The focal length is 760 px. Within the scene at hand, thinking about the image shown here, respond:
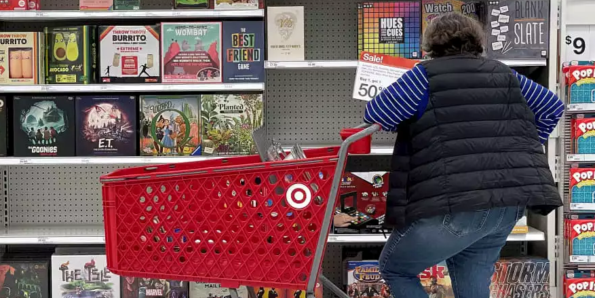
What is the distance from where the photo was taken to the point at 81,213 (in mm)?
4135

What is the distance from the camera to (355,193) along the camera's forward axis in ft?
12.3

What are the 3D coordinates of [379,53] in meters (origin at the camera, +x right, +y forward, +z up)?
(0.39, 3.58, 0.45)

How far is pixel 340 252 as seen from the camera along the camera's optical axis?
4.20 m

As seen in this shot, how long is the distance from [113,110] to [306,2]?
121cm

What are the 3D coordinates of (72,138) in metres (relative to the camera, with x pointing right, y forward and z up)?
(-1.10, 3.66, 0.05)

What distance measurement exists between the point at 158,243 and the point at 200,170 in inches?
12.6

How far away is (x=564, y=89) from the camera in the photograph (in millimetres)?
3704

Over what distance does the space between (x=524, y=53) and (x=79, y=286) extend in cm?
245

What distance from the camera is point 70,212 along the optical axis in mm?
4132

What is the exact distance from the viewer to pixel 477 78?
8.73 ft

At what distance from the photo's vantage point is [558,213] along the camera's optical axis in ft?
12.4

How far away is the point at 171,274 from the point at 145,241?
0.49 ft

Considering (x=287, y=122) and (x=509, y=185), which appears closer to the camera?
(x=509, y=185)

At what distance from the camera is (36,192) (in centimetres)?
410

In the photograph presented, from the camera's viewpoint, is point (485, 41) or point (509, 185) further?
point (485, 41)

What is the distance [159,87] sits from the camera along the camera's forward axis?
3607mm

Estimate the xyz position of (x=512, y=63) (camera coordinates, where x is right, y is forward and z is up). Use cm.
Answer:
(102, 367, 41)

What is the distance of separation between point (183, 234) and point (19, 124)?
1424mm

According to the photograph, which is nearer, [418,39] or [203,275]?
[203,275]

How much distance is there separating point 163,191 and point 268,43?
4.23 ft
